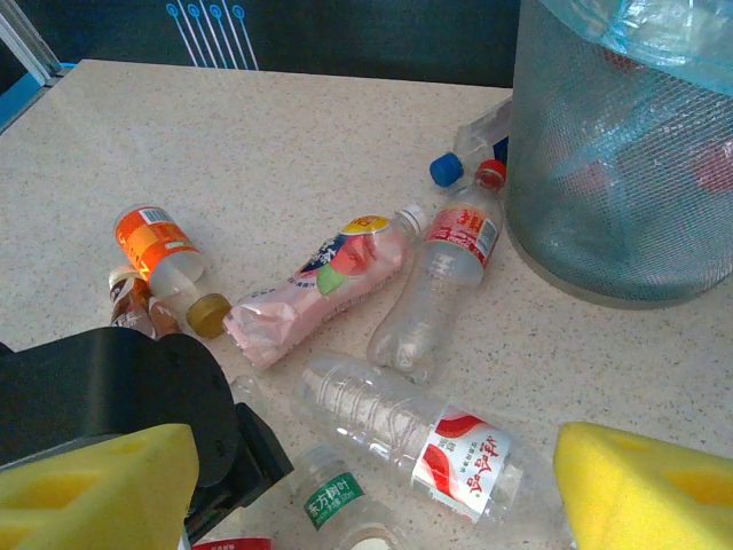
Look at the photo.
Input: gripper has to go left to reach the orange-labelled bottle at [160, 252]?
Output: yes
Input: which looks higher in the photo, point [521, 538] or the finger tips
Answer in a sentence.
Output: The finger tips are higher in the photo.
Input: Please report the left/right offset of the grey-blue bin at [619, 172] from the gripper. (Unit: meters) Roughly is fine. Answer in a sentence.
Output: To be in line with the grey-blue bin at [619, 172], the fingertips should slide 0.16 m to the right.
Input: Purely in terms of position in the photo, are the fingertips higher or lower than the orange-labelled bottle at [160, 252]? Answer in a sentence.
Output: The fingertips are lower in the photo.
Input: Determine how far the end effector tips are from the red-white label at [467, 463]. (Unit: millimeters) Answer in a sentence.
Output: Distance from the claw tips to the red-white label at [467, 463] is estimated at 217 mm.
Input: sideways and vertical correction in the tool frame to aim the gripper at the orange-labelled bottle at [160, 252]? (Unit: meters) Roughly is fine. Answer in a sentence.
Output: The alignment correction needed for the orange-labelled bottle at [160, 252] in the tool frame is 0.20 m to the left and 0.09 m down.
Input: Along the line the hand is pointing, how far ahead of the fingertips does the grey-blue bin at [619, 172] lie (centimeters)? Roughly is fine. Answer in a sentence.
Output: The approach-axis offset between the TCP and the grey-blue bin at [619, 172] is 22 cm.
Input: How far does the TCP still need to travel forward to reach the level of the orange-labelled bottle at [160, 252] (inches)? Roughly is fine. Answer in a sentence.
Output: Along the tool axis, the orange-labelled bottle at [160, 252] sits beyond the tool tip by 13 in.
